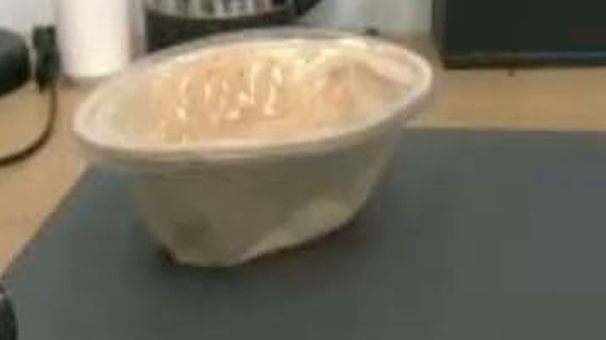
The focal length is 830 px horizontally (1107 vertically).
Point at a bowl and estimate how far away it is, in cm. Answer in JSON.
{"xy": [293, 150], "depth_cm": 38.0}
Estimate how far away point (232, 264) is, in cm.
43.2
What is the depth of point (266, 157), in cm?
37.7
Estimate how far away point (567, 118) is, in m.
0.624
